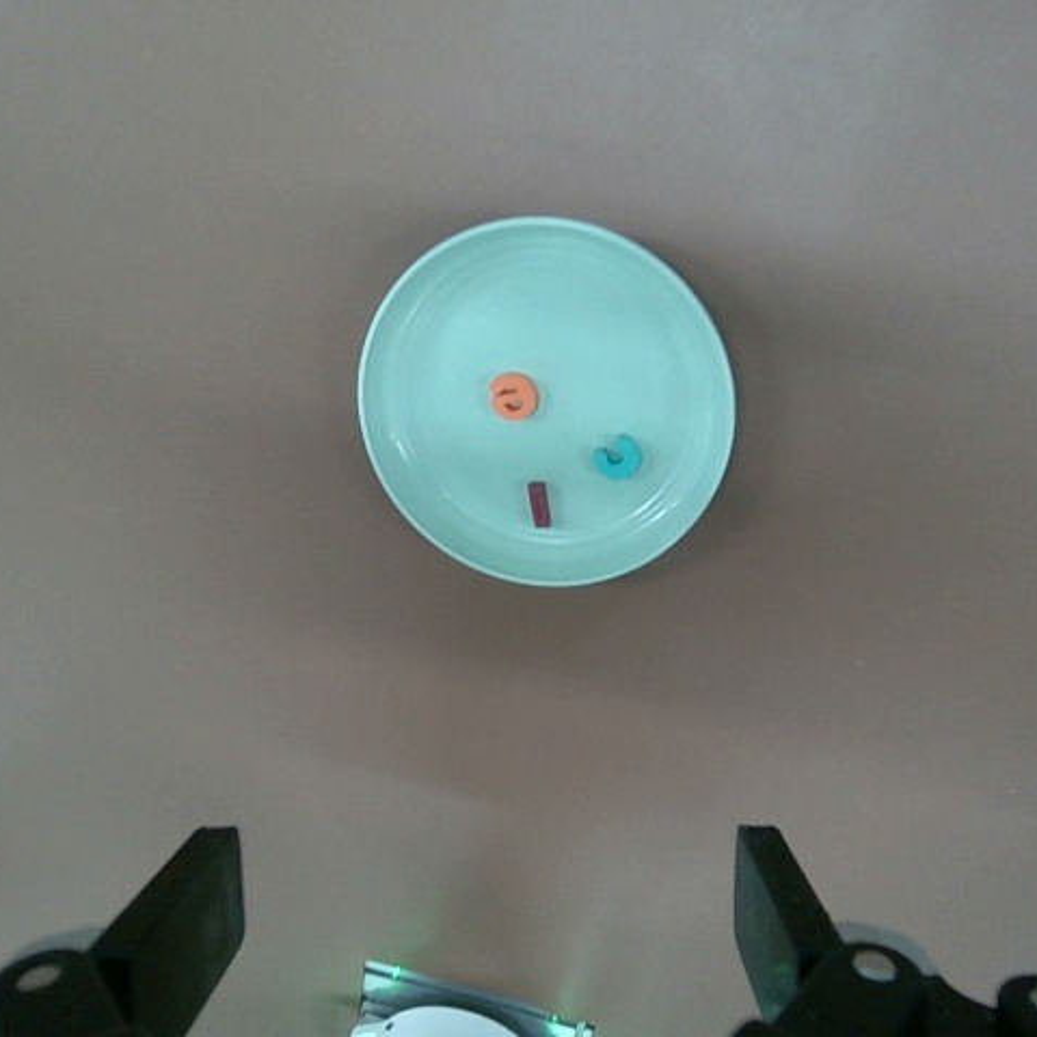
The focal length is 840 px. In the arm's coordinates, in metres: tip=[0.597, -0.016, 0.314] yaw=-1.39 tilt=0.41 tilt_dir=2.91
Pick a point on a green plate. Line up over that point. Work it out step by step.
Green plate: pixel (409, 325)
Going straight down, the gripper lands at: (624, 380)
Error right in the picture ≈ -0.113 m
Error up in the picture ≈ 0.028 m
Picture right, in the arm's axes = (cos(yaw), sin(yaw)) = (cos(-1.39), sin(-1.39)) = (0.180, -0.984)
Picture up, in the arm's axes = (-sin(yaw), cos(yaw)) = (0.984, 0.180)
Move = error right * picture right + error up * picture up = -0.113 * (0.180, -0.984) + 0.028 * (0.984, 0.180) = (0.007, 0.116) m
New position = tip + move = (0.597, -0.016) + (0.007, 0.116) = (0.604, 0.100) m
Length of the move = sqrt(0.007^2 + 0.116^2) = 0.116 m
Already lined up (within 0.02 m)? 0.116 >= 0.02, so no
